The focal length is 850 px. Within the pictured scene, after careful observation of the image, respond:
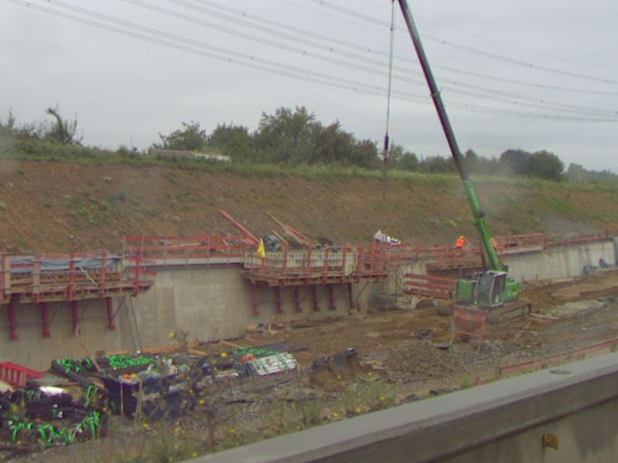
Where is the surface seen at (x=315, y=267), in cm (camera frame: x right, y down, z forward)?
(24, 204, 5233)

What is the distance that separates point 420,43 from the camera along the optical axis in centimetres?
4525

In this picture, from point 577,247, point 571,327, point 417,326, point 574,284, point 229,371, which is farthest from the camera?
point 577,247

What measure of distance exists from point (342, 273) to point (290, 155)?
2828 centimetres

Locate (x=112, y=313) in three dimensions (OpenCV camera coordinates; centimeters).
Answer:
(-931, 380, 4013)

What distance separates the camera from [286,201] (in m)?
62.9

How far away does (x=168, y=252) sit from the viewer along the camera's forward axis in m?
45.0

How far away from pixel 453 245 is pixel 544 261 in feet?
40.1

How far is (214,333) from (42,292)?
13.0 metres

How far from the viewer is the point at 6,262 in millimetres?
33092

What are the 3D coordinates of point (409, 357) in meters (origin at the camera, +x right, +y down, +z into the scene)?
(3.71, 4.71, 35.08)

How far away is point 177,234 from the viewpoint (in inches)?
1950

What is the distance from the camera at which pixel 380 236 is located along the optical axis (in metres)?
65.2

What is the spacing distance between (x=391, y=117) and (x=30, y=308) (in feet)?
64.3

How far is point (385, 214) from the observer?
2769 inches

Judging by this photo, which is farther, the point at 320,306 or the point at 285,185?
the point at 285,185

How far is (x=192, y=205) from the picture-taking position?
5418cm

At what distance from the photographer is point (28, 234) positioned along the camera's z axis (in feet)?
136

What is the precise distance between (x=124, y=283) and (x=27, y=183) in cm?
1167

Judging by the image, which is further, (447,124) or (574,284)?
(574,284)

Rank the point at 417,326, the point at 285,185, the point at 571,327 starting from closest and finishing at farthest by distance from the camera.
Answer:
1. the point at 417,326
2. the point at 571,327
3. the point at 285,185

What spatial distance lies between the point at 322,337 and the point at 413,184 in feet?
132

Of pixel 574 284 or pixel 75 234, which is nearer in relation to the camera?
pixel 75 234
